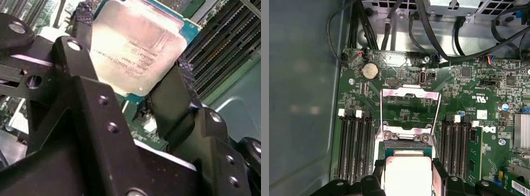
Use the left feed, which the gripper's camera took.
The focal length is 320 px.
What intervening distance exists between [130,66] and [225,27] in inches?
3.08

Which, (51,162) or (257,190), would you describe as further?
(257,190)

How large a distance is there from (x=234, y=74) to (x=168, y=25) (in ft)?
0.308

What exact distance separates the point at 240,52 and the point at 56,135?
15.2 cm

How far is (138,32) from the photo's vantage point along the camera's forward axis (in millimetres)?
137

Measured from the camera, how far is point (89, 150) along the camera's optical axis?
0.237ft

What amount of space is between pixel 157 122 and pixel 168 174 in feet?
0.192

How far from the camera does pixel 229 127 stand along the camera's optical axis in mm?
212

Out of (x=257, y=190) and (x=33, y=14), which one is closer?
(x=257, y=190)

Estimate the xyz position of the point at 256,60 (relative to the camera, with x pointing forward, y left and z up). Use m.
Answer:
(0.211, -0.082, 0.024)

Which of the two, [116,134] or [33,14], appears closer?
[116,134]

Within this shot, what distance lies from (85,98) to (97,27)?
6.2cm

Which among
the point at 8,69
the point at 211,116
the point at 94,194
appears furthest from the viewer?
the point at 211,116

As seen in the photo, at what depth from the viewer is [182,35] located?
0.146m

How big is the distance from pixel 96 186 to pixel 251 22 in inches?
6.39

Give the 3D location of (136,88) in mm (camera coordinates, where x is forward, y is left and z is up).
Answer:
(157, -3, 5)

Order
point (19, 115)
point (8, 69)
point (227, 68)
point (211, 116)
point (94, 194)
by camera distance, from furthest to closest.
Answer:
point (227, 68) → point (19, 115) → point (211, 116) → point (8, 69) → point (94, 194)

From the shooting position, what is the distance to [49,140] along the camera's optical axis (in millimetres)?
93

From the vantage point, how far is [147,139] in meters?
0.255

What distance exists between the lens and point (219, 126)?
0.398 ft

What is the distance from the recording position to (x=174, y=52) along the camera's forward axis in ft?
0.477

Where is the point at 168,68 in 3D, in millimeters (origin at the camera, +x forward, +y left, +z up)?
(151, -18, 14)

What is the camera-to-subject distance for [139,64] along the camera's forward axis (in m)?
0.147
